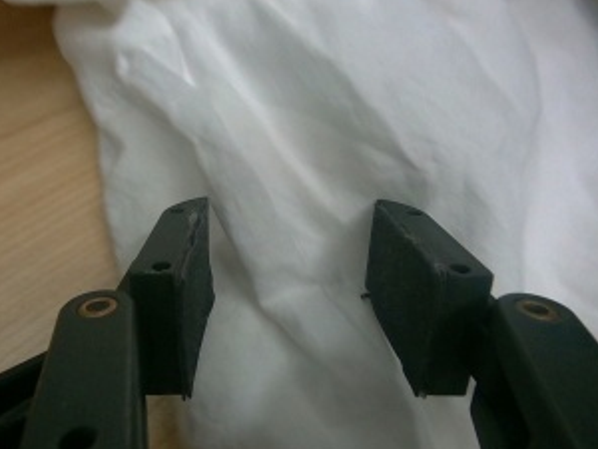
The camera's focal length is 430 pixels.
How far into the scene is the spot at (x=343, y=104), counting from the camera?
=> Around 5.0 inches.
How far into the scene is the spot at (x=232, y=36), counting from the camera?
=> Around 5.5 inches.
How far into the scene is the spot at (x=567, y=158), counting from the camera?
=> Around 6.0 inches.
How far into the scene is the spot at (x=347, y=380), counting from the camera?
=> Around 3.7 inches.
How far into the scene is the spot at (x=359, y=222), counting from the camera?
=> Around 4.5 inches.
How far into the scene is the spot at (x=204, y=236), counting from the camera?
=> Around 3.7 inches.
